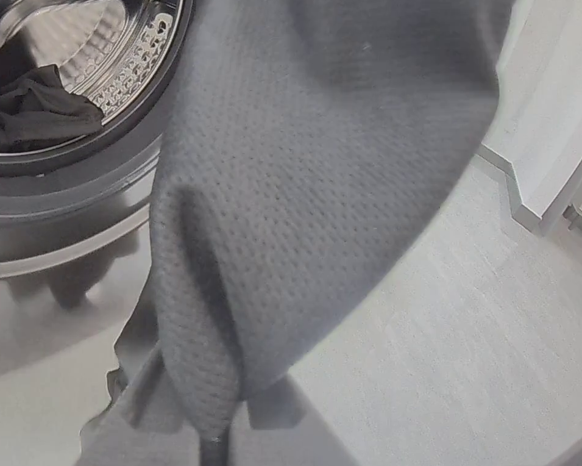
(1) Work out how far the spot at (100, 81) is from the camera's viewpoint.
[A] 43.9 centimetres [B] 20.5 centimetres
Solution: A
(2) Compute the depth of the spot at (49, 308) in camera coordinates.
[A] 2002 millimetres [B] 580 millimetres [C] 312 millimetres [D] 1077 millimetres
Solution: C
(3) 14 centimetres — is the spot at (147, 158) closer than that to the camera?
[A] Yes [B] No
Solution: B
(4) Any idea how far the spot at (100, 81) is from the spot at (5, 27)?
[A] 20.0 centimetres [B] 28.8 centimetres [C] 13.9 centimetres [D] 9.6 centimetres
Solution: A
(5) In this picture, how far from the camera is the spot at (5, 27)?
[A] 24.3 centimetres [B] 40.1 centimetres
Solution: A
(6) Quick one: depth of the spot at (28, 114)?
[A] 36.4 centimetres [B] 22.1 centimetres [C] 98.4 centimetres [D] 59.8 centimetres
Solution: B
